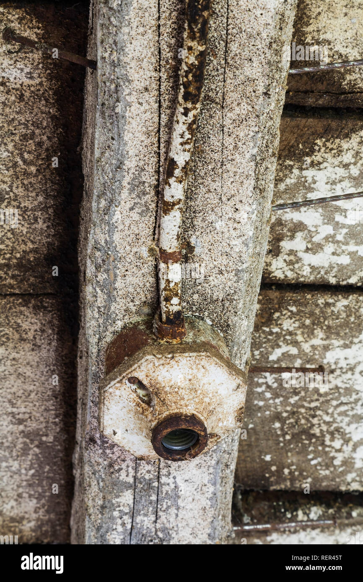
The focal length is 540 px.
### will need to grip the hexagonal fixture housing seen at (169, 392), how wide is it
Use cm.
11.0

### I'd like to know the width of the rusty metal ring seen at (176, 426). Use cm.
4.2

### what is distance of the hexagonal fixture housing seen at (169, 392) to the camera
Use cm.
40.1

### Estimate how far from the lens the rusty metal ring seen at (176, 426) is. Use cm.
39.7

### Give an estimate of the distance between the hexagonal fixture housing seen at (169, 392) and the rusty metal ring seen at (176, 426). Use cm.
2.5

